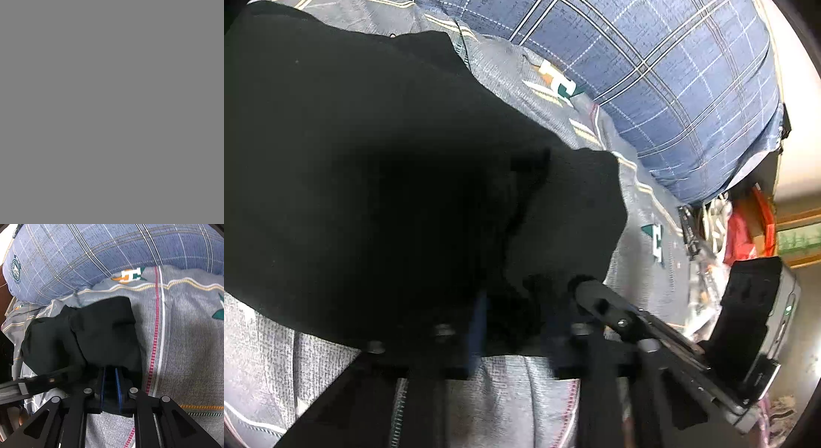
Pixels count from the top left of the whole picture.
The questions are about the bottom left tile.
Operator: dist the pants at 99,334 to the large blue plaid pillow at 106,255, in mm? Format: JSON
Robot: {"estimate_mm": 232}
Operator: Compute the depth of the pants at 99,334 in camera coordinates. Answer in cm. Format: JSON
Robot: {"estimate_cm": 15.0}
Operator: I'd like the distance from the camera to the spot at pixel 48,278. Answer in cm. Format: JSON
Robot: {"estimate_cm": 31.6}
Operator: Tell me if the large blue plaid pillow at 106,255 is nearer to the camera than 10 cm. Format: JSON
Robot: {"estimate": false}
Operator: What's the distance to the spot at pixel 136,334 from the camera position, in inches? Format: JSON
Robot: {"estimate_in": 6.1}
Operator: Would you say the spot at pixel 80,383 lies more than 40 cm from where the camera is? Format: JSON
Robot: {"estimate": false}
